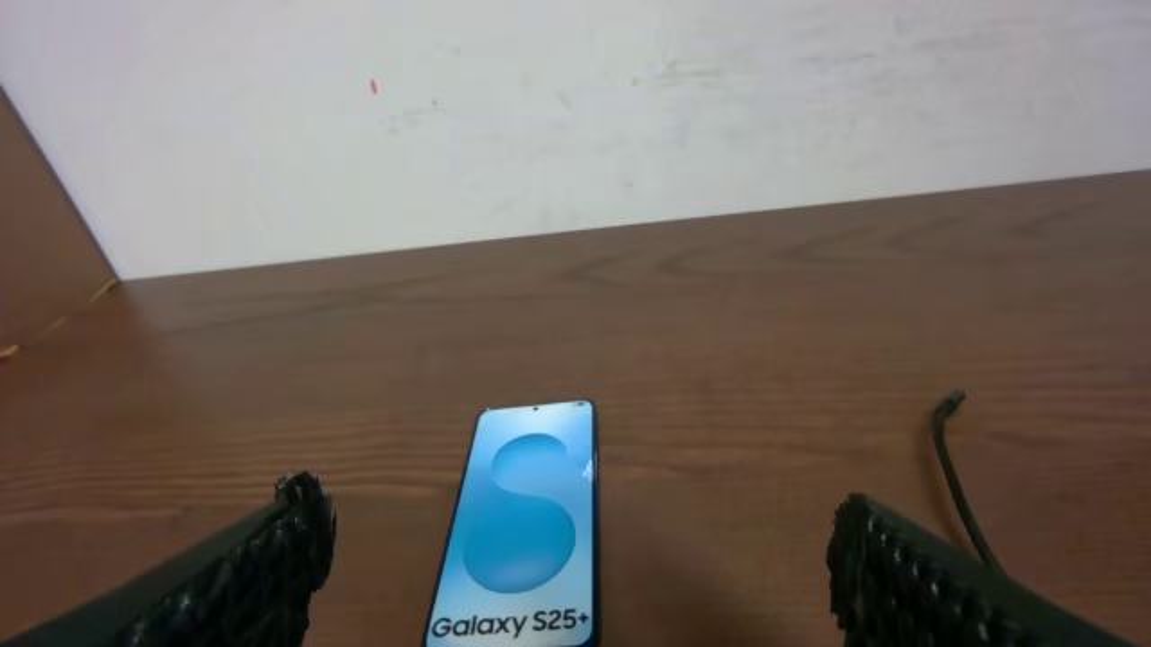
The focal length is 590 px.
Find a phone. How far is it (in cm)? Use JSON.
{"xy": [517, 590], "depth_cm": 25.9}
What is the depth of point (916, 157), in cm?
57.8
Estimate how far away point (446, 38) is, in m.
0.526
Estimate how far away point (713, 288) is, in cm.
48.2
